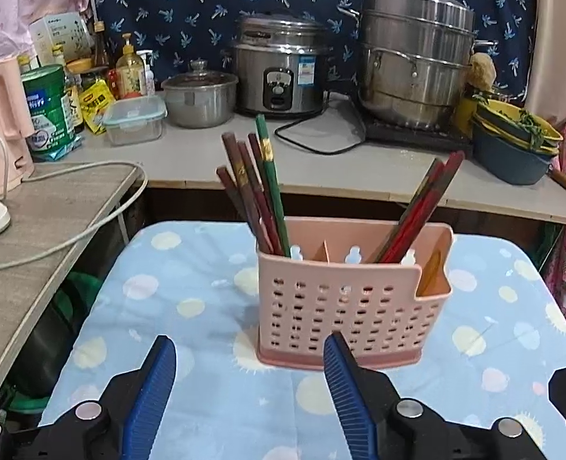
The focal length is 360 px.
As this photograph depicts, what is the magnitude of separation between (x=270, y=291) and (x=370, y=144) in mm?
580

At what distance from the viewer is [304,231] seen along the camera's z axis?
334 mm

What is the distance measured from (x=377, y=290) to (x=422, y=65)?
591mm

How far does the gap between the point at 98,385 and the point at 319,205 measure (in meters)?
0.482

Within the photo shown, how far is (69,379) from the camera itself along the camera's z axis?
0.315 m

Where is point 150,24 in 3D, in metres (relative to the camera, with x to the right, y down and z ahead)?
(-0.417, -0.686, 0.971)

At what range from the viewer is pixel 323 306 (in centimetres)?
30.4

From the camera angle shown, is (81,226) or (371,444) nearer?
(371,444)

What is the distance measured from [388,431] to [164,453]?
286 mm

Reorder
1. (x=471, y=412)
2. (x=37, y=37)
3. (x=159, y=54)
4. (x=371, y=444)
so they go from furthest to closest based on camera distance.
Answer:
(x=159, y=54) → (x=37, y=37) → (x=471, y=412) → (x=371, y=444)

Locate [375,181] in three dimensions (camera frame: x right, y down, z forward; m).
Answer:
(0.173, -0.091, 0.642)

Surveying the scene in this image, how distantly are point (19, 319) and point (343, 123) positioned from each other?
0.828 metres

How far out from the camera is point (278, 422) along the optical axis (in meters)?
0.304

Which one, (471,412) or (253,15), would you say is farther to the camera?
(253,15)

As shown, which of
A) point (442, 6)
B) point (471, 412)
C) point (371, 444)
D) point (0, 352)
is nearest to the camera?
point (371, 444)

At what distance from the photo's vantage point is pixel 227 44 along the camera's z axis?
1018 millimetres

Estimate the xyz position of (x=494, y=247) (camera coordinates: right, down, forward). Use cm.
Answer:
(37.5, 2.6, 54.8)

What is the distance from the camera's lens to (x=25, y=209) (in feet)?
1.539

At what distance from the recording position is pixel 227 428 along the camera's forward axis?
29.5cm

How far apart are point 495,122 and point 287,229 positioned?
62.7 centimetres

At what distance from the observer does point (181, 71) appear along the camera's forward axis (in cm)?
109.5

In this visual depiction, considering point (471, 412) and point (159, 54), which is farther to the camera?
point (159, 54)

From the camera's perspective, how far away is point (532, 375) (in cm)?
33.5
